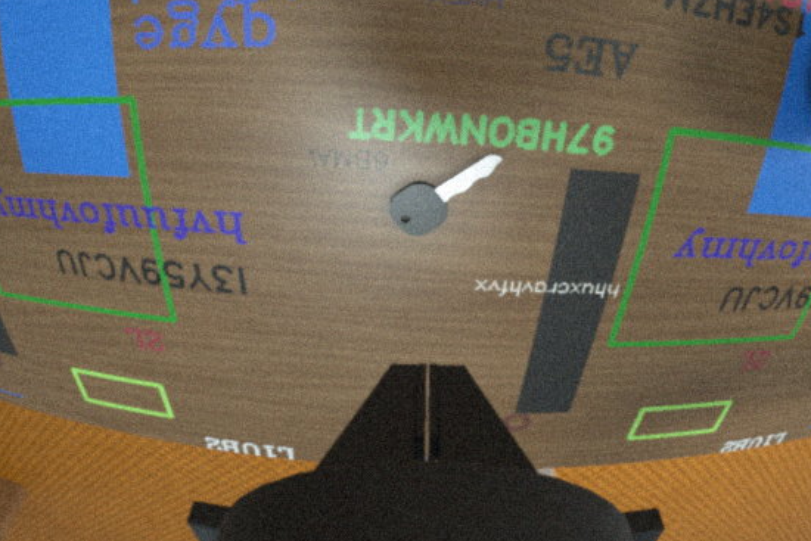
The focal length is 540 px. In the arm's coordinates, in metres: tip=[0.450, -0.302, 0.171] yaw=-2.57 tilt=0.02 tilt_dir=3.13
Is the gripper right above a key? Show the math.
Key: pixel (432, 199)
Going straight down, the gripper lands at: (426, 200)
Error right in the picture: about 0.003 m
Error up in the picture: about 0.001 m
Picture right, in the arm's axes = (cos(yaw), sin(yaw)) = (cos(-2.57), sin(-2.57)) = (-0.841, -0.541)
Picture up, in the arm's axes = (-sin(yaw), cos(yaw)) = (0.541, -0.841)
Move = error right * picture right + error up * picture up = 0.003 * (-0.841, -0.541) + 0.001 * (0.541, -0.841) = (-0.002, -0.002) m
Goal = tip + move = (0.450, -0.302) + (-0.002, -0.002) = (0.448, -0.304) m
Length of the move = sqrt((-0.002)^2 + (-0.002)^2) = 0.003 m
Lined up (within 0.02 m)? 0.003 < 0.02, so yes
